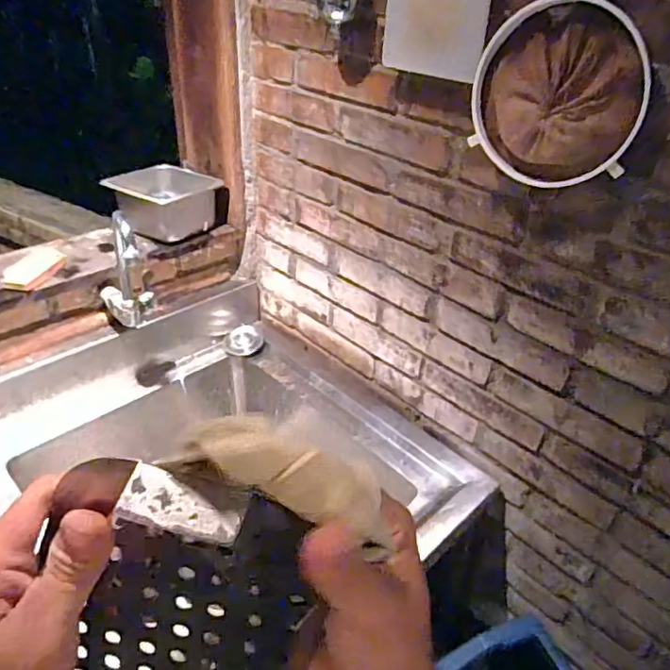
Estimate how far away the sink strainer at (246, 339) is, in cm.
116.4
